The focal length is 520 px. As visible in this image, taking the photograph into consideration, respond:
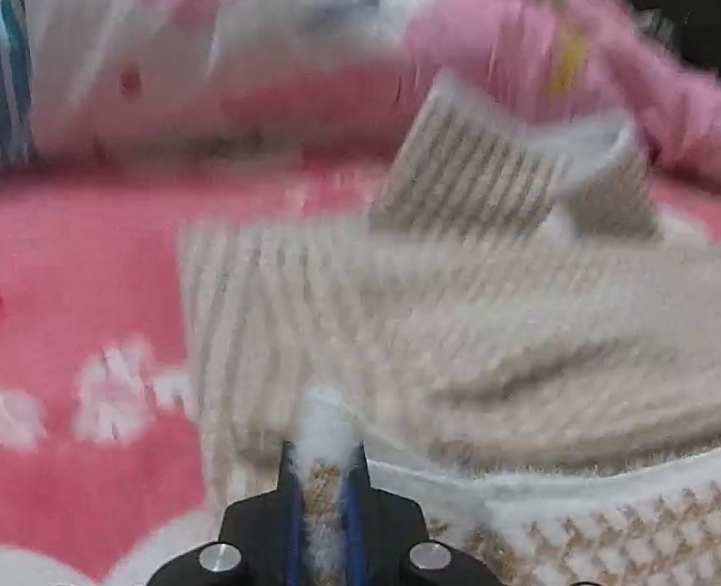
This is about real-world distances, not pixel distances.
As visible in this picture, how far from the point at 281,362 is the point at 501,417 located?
0.298 feet

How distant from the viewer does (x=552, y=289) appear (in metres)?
0.262

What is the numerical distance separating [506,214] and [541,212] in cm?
2.6

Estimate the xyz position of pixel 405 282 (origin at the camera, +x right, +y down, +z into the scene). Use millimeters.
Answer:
(24, -6, 267)

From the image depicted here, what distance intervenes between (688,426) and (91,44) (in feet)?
1.686

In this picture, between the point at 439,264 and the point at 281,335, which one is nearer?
the point at 281,335

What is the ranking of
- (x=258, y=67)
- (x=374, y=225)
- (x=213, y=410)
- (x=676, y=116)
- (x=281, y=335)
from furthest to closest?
(x=676, y=116)
(x=258, y=67)
(x=374, y=225)
(x=281, y=335)
(x=213, y=410)

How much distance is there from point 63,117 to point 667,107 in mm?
687

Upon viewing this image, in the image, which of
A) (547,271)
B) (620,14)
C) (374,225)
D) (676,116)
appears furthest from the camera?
(620,14)

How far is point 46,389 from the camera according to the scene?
220 mm

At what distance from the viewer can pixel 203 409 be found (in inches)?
7.59

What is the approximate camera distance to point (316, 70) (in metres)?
0.443

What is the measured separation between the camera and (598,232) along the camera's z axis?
36.3cm

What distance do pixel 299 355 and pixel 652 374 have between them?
0.165 meters

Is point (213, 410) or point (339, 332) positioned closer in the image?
point (213, 410)

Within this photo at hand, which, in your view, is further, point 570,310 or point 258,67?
point 258,67

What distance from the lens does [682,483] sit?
16.5 centimetres

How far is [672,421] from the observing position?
192 millimetres

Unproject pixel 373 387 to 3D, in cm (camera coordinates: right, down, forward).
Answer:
(0.5, 3.6, 19.6)

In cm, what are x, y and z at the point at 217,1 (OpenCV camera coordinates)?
(-12.0, -26.3, 39.5)

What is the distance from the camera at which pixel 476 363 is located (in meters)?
0.213

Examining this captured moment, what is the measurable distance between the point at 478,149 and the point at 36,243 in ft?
1.098

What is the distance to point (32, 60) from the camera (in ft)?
1.241
